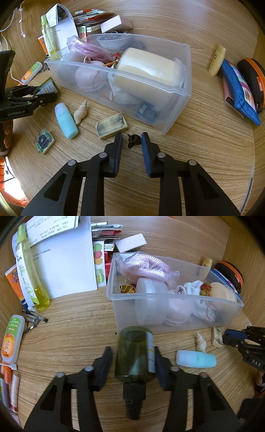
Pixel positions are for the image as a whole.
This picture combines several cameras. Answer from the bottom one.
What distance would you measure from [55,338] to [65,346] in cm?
3.0

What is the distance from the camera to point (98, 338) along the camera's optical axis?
0.139m

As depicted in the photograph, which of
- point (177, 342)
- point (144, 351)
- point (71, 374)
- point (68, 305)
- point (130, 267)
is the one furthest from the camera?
point (68, 305)

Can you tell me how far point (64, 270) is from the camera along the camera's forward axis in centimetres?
15.6

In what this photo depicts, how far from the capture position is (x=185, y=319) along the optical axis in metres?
0.129

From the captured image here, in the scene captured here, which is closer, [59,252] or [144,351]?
[144,351]

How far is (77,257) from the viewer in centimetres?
14.6

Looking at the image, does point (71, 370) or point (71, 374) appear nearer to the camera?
point (71, 374)

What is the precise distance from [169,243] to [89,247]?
26.4cm

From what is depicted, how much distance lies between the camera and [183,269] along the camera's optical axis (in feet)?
0.705

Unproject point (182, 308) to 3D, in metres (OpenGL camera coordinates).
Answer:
(0.057, 0.017, -0.107)

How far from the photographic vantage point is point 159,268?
115mm

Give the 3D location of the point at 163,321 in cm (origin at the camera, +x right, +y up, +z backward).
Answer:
(3.9, 0.2, -12.5)

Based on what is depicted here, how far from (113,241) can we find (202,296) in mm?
207

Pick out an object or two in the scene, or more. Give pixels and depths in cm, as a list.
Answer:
- wooden desk (74, 335): 13.8 cm

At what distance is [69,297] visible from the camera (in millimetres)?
195

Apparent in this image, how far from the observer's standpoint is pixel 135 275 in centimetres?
12.4

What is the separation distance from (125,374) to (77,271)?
0.208m
